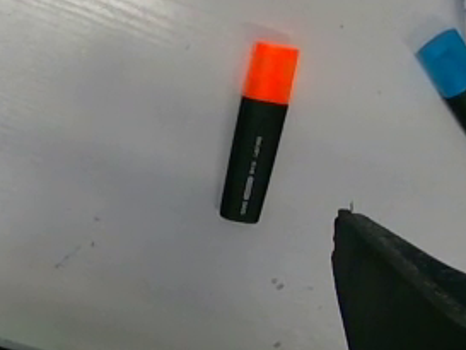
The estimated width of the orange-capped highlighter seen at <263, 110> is 0.026 m.
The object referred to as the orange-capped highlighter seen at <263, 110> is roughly 0.103 m long.
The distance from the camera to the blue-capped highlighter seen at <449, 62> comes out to 0.387 m.
